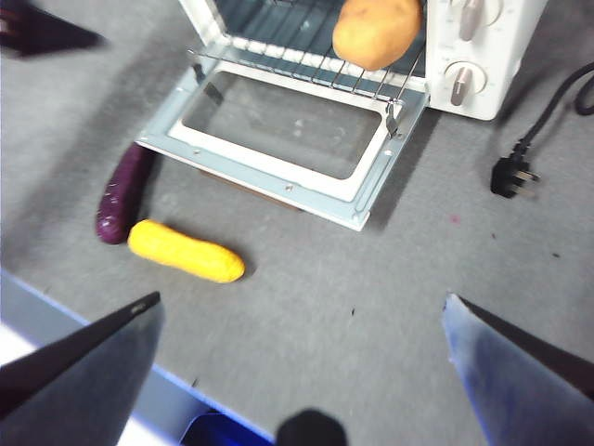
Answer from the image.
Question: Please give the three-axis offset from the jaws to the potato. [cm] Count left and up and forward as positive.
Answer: (-6.0, 9.3, 26.8)

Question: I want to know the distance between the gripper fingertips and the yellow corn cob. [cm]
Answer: 33.6

